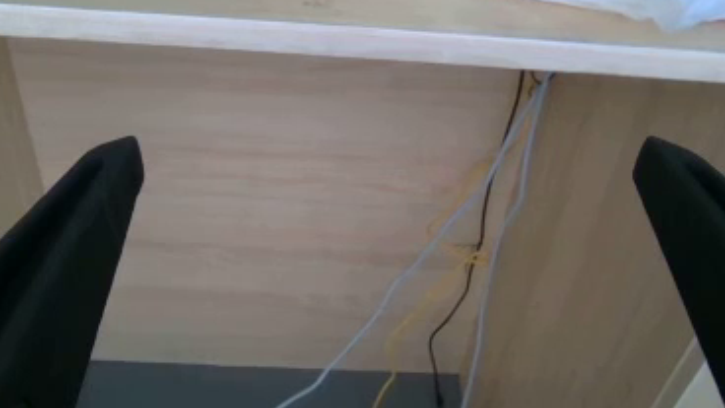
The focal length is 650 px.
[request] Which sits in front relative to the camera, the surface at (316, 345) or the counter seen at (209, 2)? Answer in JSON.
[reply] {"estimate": "counter seen at (209, 2)"}
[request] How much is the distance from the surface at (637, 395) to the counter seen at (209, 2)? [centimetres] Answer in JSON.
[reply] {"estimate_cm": 54.0}
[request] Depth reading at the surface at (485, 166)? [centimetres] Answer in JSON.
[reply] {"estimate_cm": 97.6}
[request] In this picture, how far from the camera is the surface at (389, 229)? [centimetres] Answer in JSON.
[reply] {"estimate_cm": 106.2}
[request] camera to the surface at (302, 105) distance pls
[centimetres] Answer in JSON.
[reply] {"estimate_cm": 90.5}
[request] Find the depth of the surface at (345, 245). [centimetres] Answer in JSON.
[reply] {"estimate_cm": 108.5}
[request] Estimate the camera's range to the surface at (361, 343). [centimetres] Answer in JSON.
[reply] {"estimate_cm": 122.8}
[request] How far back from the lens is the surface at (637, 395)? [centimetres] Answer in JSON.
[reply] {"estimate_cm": 64.0}
